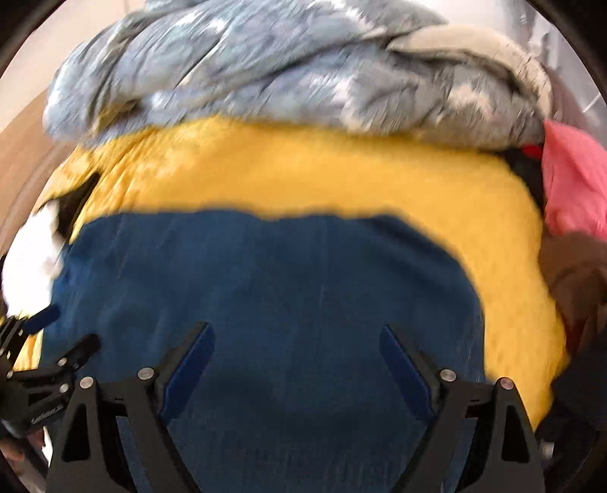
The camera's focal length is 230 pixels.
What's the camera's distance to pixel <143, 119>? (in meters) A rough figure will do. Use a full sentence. In camera coordinates, pixel <143, 119> has a depth of 0.37 m.
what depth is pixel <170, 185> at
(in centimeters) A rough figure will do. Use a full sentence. Along the camera's viewing axis, pixel <170, 185> is 26 cm out.
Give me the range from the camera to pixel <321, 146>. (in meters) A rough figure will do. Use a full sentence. The z-distance from the camera to pixel <321, 146> is 0.27 m.
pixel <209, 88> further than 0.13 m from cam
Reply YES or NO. YES
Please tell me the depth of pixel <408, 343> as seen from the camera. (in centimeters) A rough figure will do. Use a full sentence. The estimated depth of pixel <408, 343> from the camera is 9 cm.
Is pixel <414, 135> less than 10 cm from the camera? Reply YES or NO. NO
